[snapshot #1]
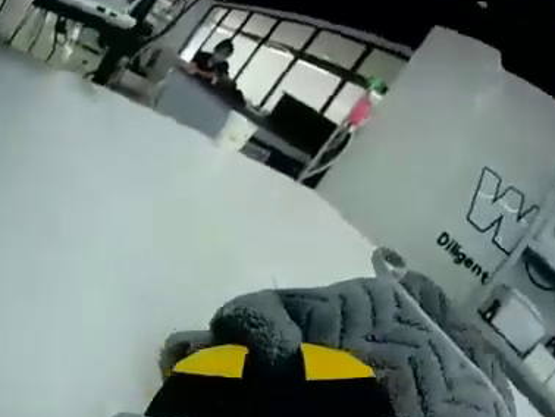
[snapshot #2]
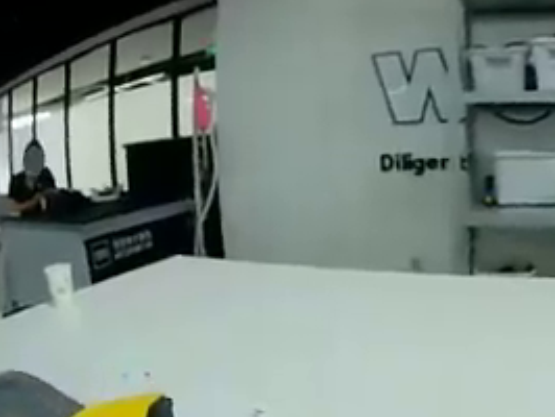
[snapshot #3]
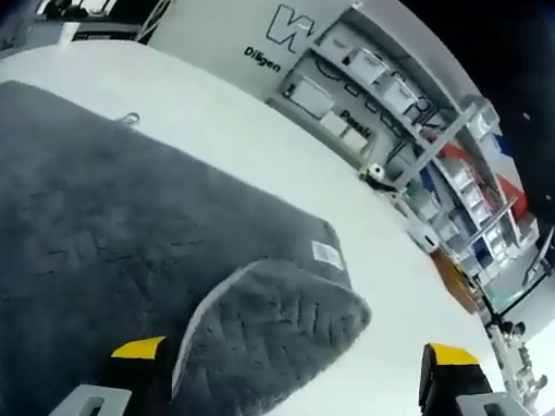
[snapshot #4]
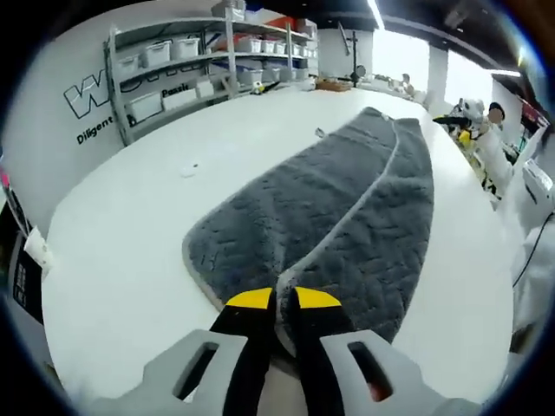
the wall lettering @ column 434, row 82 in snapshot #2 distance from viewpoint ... 241 centimeters.
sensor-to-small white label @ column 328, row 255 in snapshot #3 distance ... 29 centimeters.
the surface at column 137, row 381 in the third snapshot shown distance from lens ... 6 centimeters.
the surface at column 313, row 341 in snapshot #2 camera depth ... 67 centimeters.
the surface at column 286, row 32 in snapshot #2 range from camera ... 272 centimeters.
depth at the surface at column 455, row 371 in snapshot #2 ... 51 centimeters.
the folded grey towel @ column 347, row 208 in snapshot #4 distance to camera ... 20 centimeters.
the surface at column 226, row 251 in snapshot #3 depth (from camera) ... 19 centimeters.
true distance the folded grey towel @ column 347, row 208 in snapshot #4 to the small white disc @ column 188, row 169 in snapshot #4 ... 28 centimeters.
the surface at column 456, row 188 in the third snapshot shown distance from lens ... 200 centimeters.
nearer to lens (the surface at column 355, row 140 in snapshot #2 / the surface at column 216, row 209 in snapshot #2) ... The surface at column 355, row 140 in snapshot #2.
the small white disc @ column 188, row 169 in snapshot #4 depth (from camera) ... 31 centimeters.
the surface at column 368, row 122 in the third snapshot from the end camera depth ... 265 centimeters.
